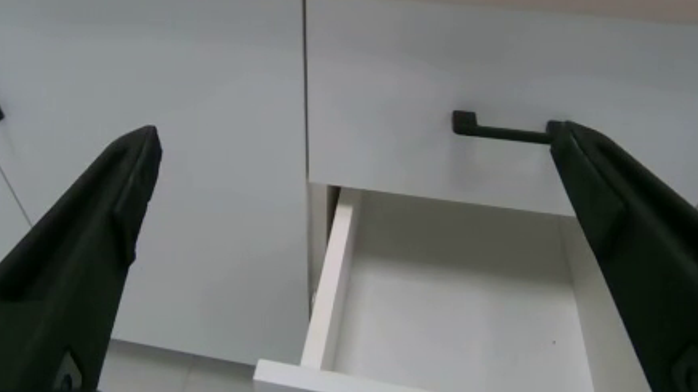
Input: Need depth of the pulled-out white drawer @ (455,312) from the camera. A rough figure will do. Answer in a sentence.
Output: I'd say 66 cm.
Input: For this image, is pixel (553,221) less than 30 cm away from the camera?
Output: no
Input: Estimate the distance from the camera to pixel (348,93). A rough figure will do. Tell me briefly.
Output: Estimated at 47 cm.
Input: What depth would a depth sensor at the camera report for pixel (663,112)? A rough figure will do. Tell me briefly.
Output: 45 cm from the camera.
Input: Work out how far pixel (221,252) is from the camera's viewpoint. A rough figure will do. Answer in a sentence.
Output: The camera is 65 cm from pixel (221,252).
Input: how far the pulled-out white drawer @ (455,312) from pixel (570,248)
A rough figure will do. Tell me briefly.
Output: Roughly 18 cm in a straight line.
